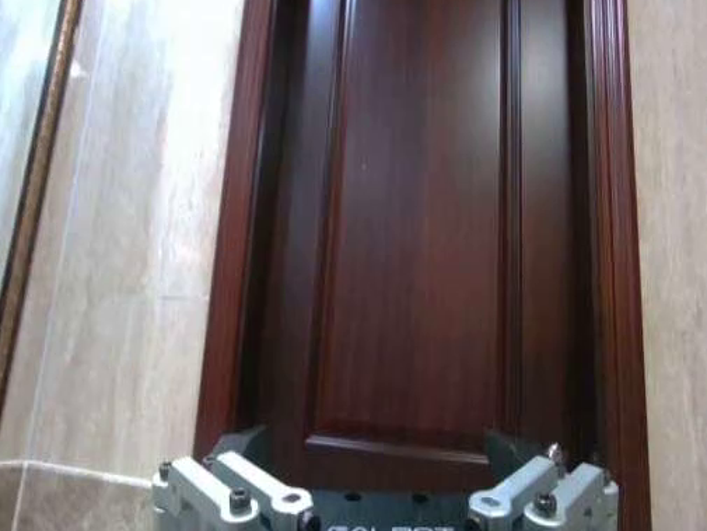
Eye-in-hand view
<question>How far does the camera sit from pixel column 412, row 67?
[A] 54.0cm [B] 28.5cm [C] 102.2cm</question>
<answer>C</answer>
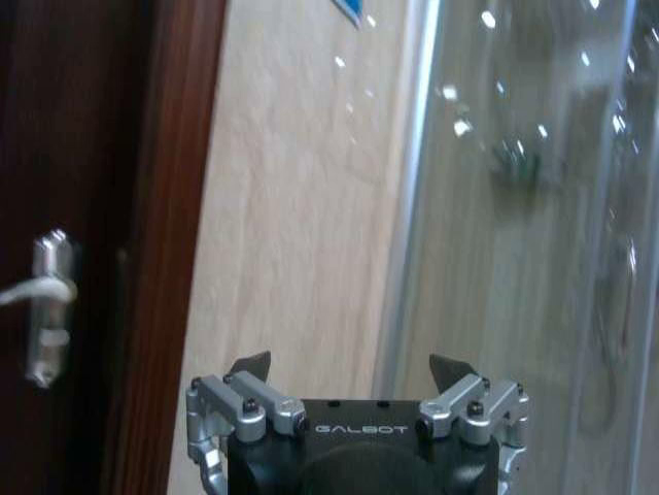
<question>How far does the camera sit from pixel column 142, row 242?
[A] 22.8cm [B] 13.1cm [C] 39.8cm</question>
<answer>C</answer>
